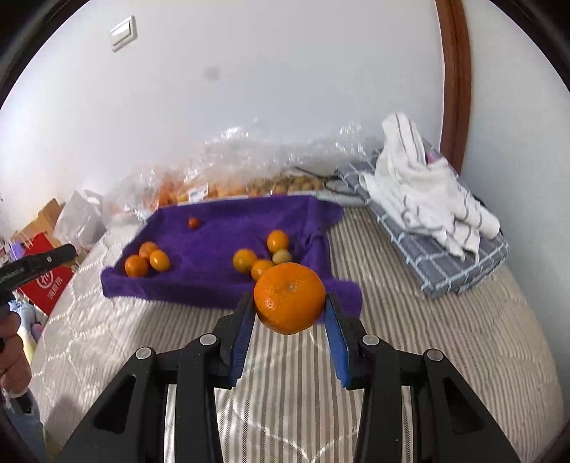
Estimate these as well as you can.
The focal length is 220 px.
Q1. Which sits closer to the camera, the point at 360,352 or the point at 188,228, in this frame?
A1. the point at 360,352

Q2. Find which of the point at 283,378 and the point at 228,254 lies farther from the camera.
A2. the point at 228,254

Q3. At what distance from the camera does the point at 135,281 appear? A rough figure will do. Don't use digits.
A3. ten inches

Q4. what is distance of the point at 222,230 to the camera
A rough figure will do. Don't use digits.
A4. fifteen inches

